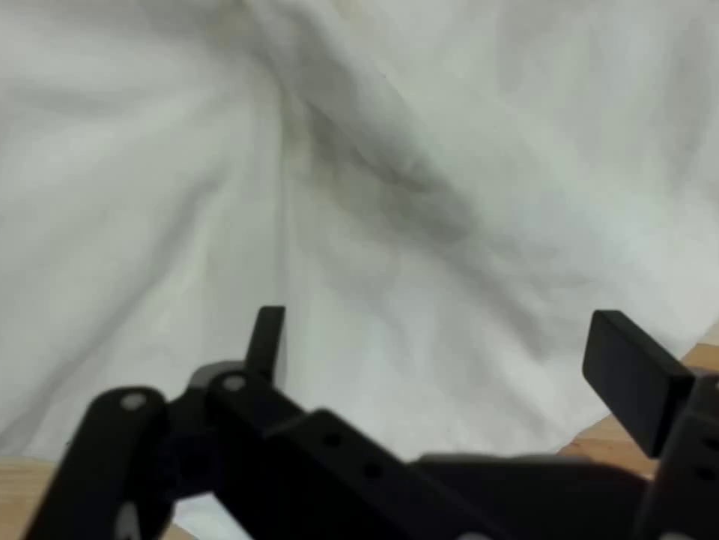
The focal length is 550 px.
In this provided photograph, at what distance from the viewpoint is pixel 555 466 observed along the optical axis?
0.095 meters

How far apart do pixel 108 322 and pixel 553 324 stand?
0.193 m

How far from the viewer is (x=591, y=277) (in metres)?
0.263

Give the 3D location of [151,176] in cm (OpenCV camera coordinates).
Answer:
(-8.1, -3.6, 21.2)

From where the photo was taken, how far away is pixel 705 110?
247mm

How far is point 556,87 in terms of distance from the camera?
227 mm

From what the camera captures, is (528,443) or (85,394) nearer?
(85,394)

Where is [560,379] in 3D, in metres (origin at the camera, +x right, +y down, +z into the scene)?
(0.104, 0.056, 0.288)

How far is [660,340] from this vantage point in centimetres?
30.6

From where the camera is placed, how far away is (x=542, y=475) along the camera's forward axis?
92 mm

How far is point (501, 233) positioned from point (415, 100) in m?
0.063

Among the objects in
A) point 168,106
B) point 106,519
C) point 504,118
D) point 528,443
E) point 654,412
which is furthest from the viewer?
point 528,443

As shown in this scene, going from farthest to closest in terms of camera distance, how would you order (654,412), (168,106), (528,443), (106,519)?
(528,443)
(168,106)
(654,412)
(106,519)

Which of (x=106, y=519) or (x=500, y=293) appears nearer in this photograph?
(x=106, y=519)

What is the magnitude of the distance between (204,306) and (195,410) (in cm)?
12.8

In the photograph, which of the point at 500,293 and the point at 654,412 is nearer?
the point at 654,412

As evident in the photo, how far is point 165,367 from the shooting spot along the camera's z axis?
0.765ft

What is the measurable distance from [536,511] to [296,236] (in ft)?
0.557

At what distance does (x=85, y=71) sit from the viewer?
0.620ft

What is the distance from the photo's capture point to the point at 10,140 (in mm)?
194

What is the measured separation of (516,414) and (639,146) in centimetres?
14.7

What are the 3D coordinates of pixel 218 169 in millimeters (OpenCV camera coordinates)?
(-56, -40, 215)

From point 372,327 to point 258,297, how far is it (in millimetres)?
58
